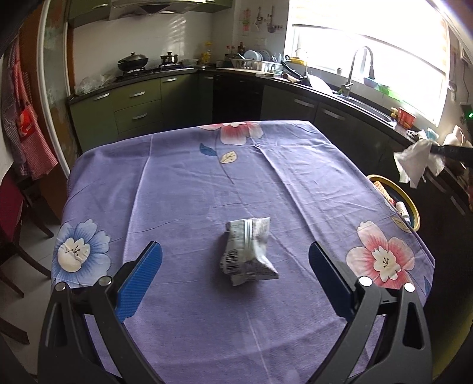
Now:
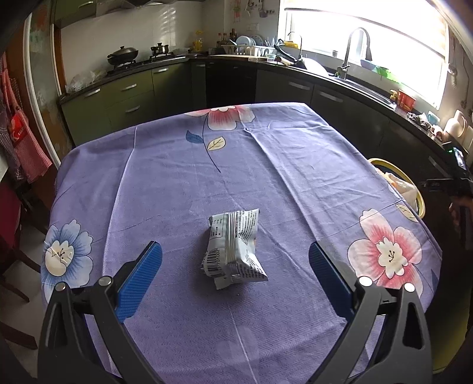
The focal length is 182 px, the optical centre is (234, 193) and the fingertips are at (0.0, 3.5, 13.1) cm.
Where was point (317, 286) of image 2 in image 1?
[319, 286]
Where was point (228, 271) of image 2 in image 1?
[244, 270]
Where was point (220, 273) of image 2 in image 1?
[237, 271]
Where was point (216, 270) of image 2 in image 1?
[234, 268]
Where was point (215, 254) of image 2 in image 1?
[234, 254]
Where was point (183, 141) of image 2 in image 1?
[198, 152]
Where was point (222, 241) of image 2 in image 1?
[240, 243]
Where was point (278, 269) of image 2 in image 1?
[286, 270]
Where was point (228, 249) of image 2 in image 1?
[245, 250]
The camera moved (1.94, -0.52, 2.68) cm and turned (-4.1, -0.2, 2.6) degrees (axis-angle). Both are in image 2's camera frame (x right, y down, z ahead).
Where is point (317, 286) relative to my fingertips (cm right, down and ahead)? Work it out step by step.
Match in image 1: (319, 286)
Lens distortion: large, but it mostly cancels out here
Without the rotation = (319, 286) rotated by (4.1, 0.2, -2.6) degrees = (321, 266)
Parallax in y = 266 - 286 = -20 px
Pixels from centre = 266 - 193 = 73 px
Depth = (focal length * move down - pixels from centre * move ahead) / parallax = (182 * (-0.52) - 73 * 2.68) / (-20) = (-94.64 - 195.64) / (-20) = -290.28 / (-20) = 14.5 cm
Right of the camera: about 7.9 cm
Down from the camera: about 8.9 cm
From the fingertips = (right, down, depth) - fingertips = (7.9, 8.9, 14.5) - (0.0, 3.5, 13.1) = (7.9, 5.4, 1.4) cm
Between the fingers? no
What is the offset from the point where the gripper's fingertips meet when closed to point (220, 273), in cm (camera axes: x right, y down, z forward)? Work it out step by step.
Match in image 1: (237, 271)
Lens distortion: small
Without the rotation = (237, 271) rotated by (4.1, 0.2, -2.6) degrees = (241, 256)
Parallax in x = 241 - 220 = 21 px
Pixels from centre = 241 - 234 = 7 px
Depth = (focal length * move right - pixels from centre * move ahead) / parallax = (182 * 1.94 - 7 * 2.68) / 21 = (353.08 - 18.76) / 21 = 334.32 / 21 = 15.9 cm
Right of the camera: about -1.4 cm
Down from the camera: about 7.4 cm
From the fingertips = (right, down, depth) - fingertips = (-1.4, 7.4, 15.9) - (0.0, 3.5, 13.1) = (-1.4, 3.9, 2.8) cm
Between the fingers? no
